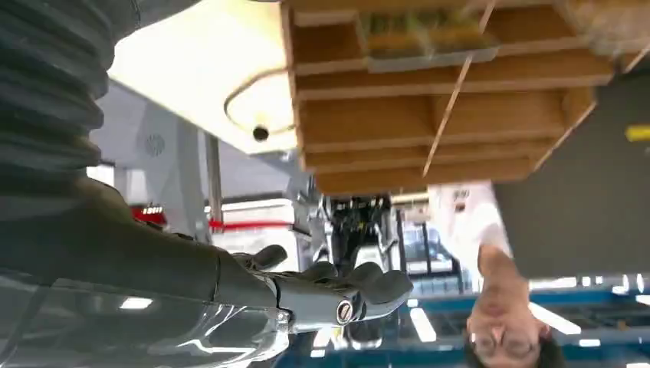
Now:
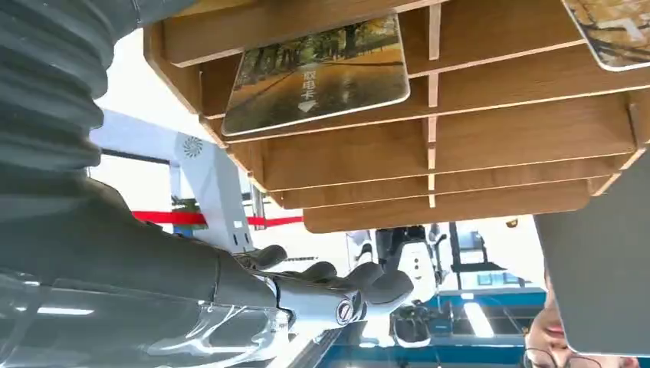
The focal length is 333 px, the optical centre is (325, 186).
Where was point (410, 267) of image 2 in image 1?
hidden
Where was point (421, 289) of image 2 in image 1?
hidden
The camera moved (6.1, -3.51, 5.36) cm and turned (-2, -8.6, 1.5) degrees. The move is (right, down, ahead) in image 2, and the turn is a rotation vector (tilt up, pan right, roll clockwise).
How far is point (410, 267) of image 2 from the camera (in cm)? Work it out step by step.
Same point in image 1: hidden, so can't triangulate
Depth by eye ≈ 191.3 cm
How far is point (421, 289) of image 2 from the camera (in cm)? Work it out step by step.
Same point in image 1: hidden, so can't triangulate
Depth by eye ≈ 192.4 cm
